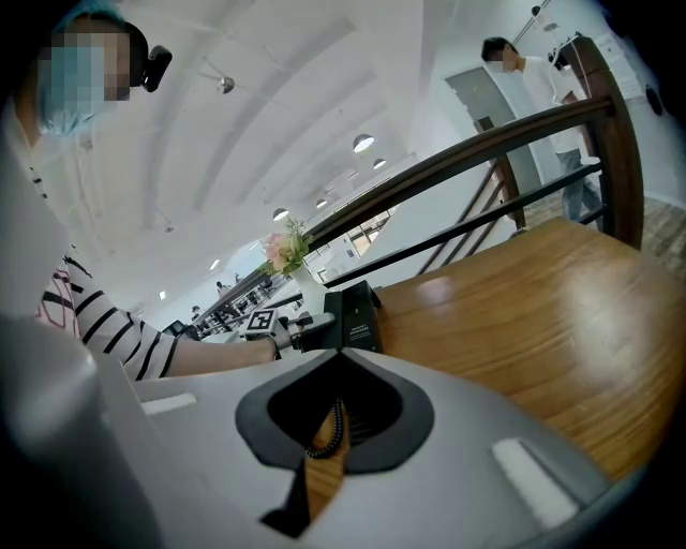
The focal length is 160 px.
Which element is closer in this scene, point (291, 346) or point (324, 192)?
point (291, 346)

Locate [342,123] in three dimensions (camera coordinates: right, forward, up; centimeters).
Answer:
(14.5, 372.8, 425.6)

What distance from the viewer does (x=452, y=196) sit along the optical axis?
1.605 m

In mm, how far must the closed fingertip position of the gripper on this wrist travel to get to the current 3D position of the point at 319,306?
390

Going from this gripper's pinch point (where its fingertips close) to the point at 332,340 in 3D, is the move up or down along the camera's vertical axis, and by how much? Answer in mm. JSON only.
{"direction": "down", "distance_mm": 90}

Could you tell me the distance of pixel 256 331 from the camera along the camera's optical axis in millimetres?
290

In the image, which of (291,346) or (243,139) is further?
(243,139)

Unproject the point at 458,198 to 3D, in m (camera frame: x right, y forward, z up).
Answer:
(1.443, 1.580, 0.862)

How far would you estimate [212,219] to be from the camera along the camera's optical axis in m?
4.326

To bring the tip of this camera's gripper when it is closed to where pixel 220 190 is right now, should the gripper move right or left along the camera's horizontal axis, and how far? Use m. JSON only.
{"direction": "left", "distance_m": 3.441}

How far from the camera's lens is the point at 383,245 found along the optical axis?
2029 millimetres

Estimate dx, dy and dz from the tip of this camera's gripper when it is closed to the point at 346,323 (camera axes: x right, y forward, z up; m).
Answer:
(0.027, 0.235, -0.061)

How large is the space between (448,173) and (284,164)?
17.918 ft

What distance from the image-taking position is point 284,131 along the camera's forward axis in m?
3.277

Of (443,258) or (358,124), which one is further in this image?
(358,124)

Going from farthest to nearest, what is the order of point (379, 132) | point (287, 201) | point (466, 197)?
point (287, 201) > point (379, 132) > point (466, 197)

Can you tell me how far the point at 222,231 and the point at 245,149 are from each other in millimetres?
2741

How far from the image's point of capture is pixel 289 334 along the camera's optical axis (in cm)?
30.4

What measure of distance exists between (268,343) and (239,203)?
6.231 meters

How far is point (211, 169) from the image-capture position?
3073 millimetres

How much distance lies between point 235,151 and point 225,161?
36.0cm

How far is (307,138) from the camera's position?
385.5cm

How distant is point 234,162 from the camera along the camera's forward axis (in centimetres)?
334.3

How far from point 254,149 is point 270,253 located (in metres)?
4.672

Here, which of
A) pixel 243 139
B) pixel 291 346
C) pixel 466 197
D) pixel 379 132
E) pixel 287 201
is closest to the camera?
pixel 291 346

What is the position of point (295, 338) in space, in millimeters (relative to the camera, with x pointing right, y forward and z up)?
(-84, 304, -134)

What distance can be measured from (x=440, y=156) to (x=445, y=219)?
1621mm
